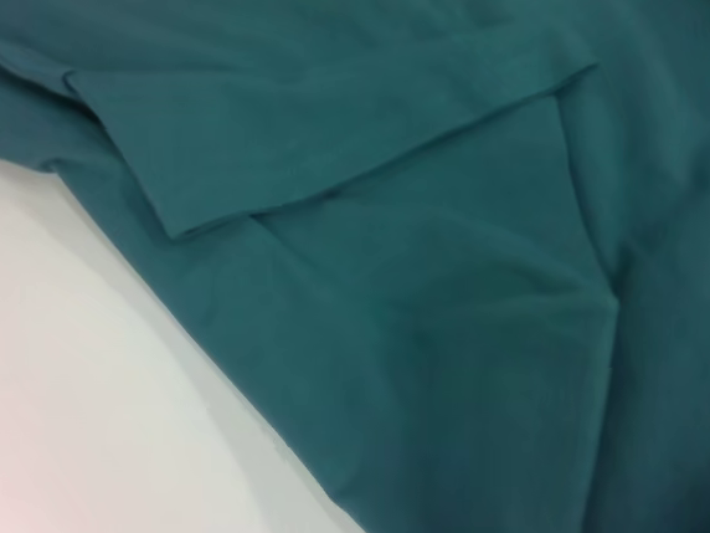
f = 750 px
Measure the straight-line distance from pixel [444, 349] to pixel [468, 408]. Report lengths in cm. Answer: approximately 2.3 cm
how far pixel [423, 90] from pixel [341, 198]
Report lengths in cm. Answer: approximately 6.2 cm
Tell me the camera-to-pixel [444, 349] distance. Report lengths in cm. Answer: approximately 27.6 cm
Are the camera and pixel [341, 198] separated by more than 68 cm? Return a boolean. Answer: false
